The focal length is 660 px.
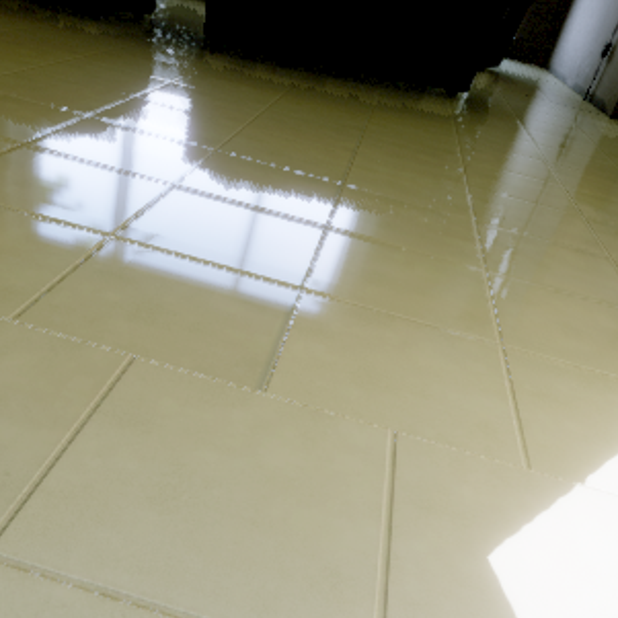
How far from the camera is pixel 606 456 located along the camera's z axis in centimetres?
130

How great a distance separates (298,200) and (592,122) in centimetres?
450

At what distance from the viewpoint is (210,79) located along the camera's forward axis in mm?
3820

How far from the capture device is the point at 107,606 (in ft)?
2.34

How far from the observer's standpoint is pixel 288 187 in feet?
7.79

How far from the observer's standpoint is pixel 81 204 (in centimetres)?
180

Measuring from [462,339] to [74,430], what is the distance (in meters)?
0.97

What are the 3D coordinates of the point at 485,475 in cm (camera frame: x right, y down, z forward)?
(30, 30, 114)

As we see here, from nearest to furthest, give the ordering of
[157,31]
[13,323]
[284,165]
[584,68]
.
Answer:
1. [13,323]
2. [284,165]
3. [157,31]
4. [584,68]

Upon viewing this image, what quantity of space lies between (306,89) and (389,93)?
2.70 ft

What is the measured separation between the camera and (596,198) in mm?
3377

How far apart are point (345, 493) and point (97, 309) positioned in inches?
25.8

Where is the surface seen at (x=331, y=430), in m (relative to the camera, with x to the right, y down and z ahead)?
(0.04, 0.22, 1.15)

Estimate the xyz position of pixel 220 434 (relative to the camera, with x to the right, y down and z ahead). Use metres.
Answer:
(-0.15, 0.21, 1.06)

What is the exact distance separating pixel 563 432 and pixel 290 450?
604mm

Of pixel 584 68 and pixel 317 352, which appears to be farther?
pixel 584 68

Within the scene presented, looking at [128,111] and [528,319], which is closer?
[528,319]

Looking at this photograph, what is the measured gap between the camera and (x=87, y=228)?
5.47ft

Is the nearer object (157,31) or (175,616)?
(175,616)

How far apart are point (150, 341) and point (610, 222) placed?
2380 mm

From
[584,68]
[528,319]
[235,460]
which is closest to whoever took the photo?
[235,460]

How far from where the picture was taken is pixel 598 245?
2643 mm

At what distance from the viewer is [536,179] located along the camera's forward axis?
3.44 meters
